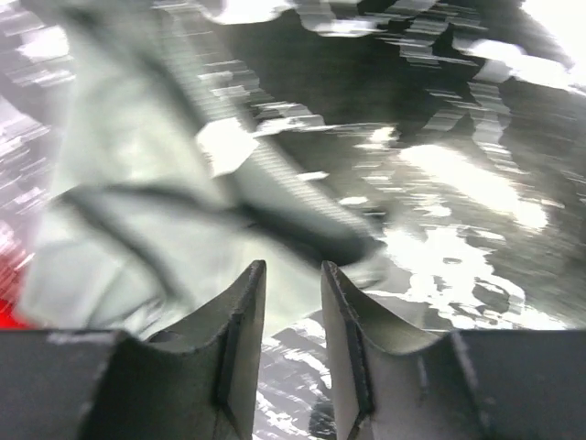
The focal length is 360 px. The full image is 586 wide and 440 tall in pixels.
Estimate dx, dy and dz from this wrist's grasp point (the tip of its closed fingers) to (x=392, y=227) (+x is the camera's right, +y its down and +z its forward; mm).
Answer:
(55, -17, 49)

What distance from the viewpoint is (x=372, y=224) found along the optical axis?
0.20 m

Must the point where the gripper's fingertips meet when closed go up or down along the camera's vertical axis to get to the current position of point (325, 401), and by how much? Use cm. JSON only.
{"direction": "down", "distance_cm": 16.0}

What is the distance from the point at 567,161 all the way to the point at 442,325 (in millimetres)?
125

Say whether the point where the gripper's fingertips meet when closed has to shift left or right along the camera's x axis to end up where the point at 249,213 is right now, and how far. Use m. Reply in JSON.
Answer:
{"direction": "left", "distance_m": 0.029}

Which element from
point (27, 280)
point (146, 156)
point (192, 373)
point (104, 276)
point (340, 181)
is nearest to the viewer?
point (192, 373)

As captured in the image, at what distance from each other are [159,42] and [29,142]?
7.45 inches

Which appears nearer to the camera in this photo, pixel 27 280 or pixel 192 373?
pixel 192 373

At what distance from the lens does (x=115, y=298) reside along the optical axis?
0.42 m

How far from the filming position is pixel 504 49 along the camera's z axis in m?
0.13

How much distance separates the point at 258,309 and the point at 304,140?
96 mm

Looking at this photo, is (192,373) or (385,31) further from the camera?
(385,31)

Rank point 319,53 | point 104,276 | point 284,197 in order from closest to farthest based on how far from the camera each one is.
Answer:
point 319,53
point 284,197
point 104,276

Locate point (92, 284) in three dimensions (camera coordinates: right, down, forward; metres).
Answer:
(-0.245, 0.073, 0.428)

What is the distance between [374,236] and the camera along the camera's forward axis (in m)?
0.21

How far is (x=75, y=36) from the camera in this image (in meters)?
0.21

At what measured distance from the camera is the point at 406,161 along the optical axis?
171 mm

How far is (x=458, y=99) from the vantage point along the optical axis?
0.15 m

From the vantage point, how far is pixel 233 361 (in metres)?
0.08

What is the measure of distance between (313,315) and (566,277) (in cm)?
16.6

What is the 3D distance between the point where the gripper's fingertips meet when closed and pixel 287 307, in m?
0.14

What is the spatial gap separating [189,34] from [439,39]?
0.12 meters

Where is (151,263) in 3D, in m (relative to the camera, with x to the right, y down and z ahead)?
(-0.136, 0.037, 0.334)

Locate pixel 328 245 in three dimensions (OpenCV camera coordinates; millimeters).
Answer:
(20, 13, 227)

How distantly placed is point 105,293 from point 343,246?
337mm

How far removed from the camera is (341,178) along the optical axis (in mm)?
193

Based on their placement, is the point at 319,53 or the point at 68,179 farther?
the point at 68,179
